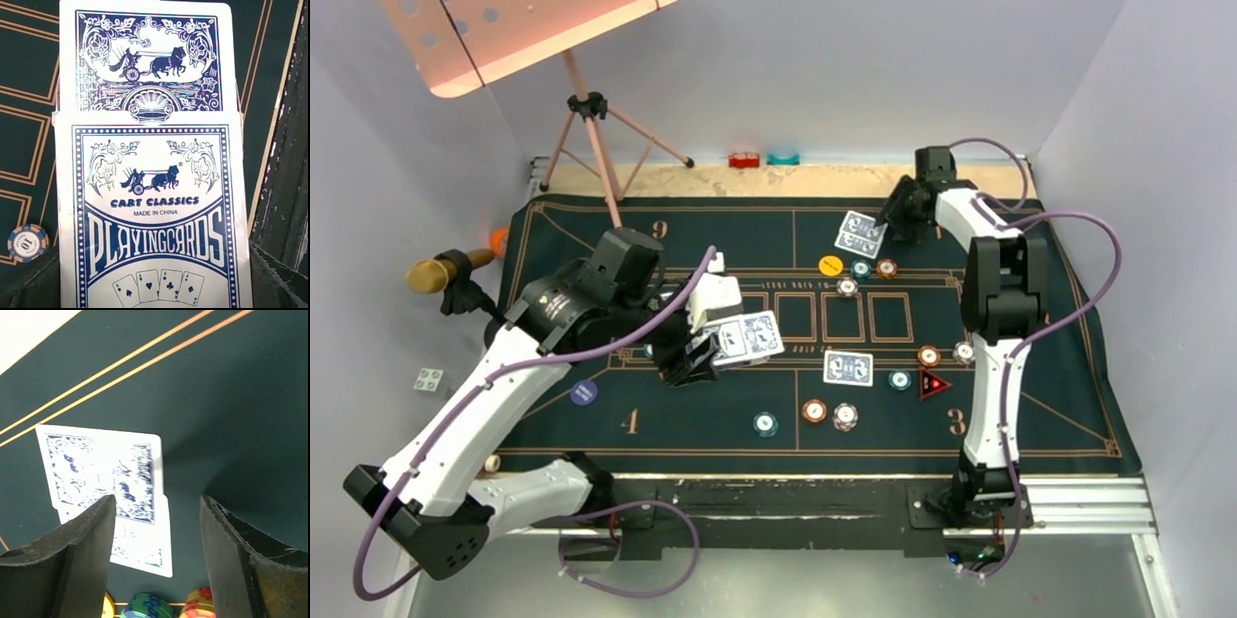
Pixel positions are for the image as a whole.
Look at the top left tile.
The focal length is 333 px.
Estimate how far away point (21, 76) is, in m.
0.366
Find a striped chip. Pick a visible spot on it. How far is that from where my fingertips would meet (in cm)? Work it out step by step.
Where the fingertips would meet: pixel (161, 243), depth: about 14.8 cm
Striped chip: pixel (28, 242), depth: about 35.1 cm
Ahead = object depth - fingertip depth = 35.1 - 14.8 = 20.3 cm
Right of the fingertips: about -15.2 cm
Down from the fingertips: about 3.3 cm
Straight-line distance = sqrt(ahead^2 + right^2 + down^2) = sqrt(20.3^2 + (-15.2)^2 + 3.3^2) = 25.6 cm
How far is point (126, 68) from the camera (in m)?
0.116
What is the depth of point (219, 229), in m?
0.112
